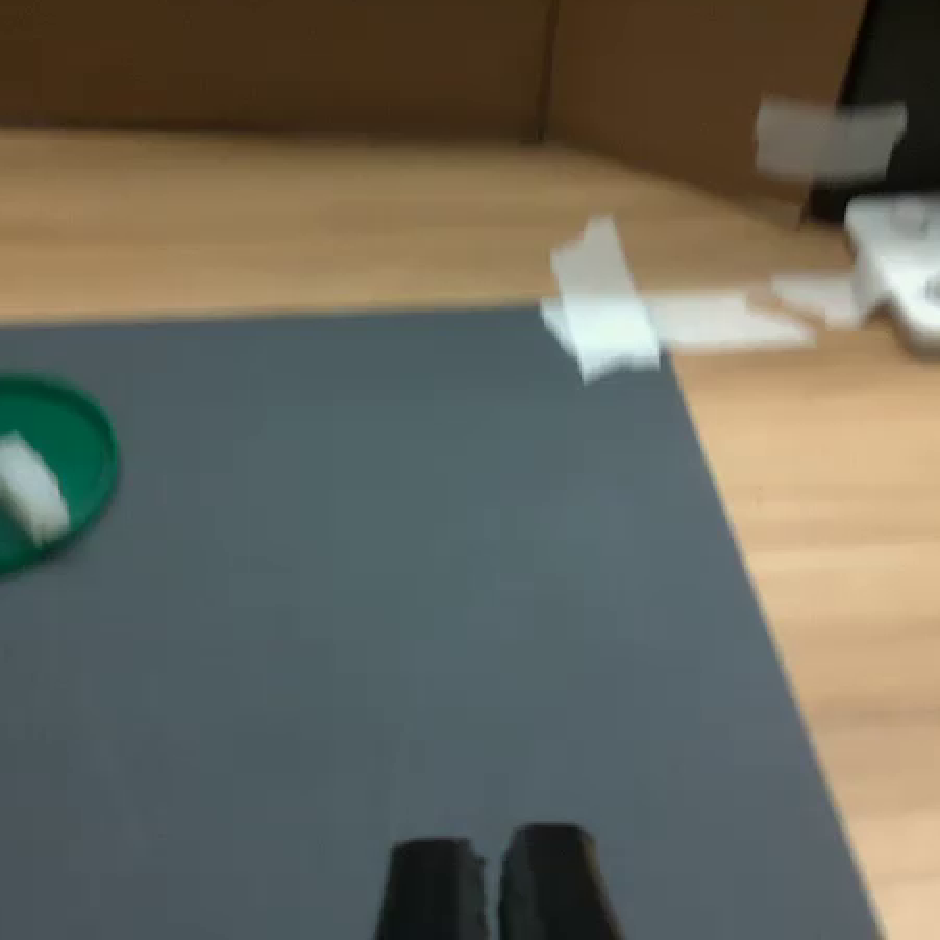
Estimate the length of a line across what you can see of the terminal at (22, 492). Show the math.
Real size: about 1.8 cm
Edges: (3, 506), (52, 471)
Size in the image = sqrt((52 - 3)^2 + (506 - 471)^2) = 60 px
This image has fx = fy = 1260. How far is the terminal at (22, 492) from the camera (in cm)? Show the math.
Distance from the camera = focal length * real size / size in the image = 1260 * 1.8 / 60 = 37.8 cm
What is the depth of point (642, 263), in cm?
50.8
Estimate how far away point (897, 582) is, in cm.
39.4
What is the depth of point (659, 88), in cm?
53.4
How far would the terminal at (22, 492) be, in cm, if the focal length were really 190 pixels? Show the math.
Distance from the camera = focal length * real size / size in the image = 190 * 1.8 / 60 = 5.7 cm
